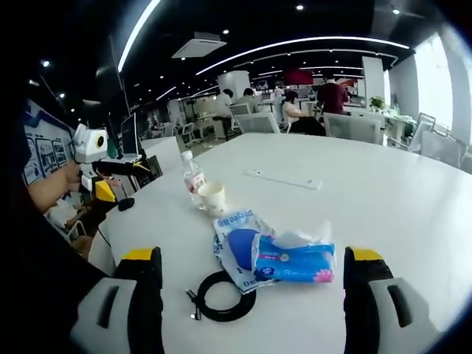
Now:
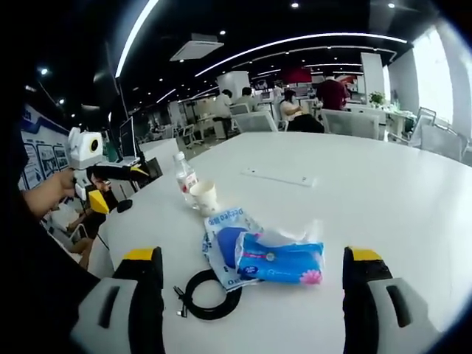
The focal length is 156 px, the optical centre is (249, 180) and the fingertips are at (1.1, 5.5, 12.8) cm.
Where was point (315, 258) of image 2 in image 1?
[326, 258]
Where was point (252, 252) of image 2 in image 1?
[267, 254]
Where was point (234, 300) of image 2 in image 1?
[248, 301]
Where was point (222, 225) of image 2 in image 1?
[232, 226]
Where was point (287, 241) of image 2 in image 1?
[303, 242]
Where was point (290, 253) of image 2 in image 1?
[304, 254]
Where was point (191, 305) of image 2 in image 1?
[204, 307]
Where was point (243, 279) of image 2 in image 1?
[259, 280]
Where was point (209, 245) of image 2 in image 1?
[220, 247]
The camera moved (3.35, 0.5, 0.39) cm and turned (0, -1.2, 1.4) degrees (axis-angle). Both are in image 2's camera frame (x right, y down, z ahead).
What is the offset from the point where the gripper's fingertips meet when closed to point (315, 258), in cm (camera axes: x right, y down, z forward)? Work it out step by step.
Same point in image 1: (326, 258)
Lens distortion: too large to triangulate
Estimated depth ≈ 20.2 cm
Right of the camera ≈ 10.2 cm
Down from the camera ≈ 12.1 cm
Offset = (right, down, depth) − fingertips = (10.2, 12.1, 20.2) − (1.1, 5.5, 12.8) = (9.1, 6.6, 7.4) cm
If I closed now, would that point be between the fingertips? no
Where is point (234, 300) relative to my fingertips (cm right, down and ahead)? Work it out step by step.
Same point in image 1: (248, 301)
Lens distortion: too large to triangulate
Estimated depth ≈ 19.7 cm
Right of the camera ≈ -2.5 cm
Down from the camera ≈ 19.6 cm
Offset = (right, down, depth) − fingertips = (-2.5, 19.6, 19.7) − (1.1, 5.5, 12.8) = (-3.6, 14.1, 6.9) cm
If I closed now, would that point be between the fingertips? no
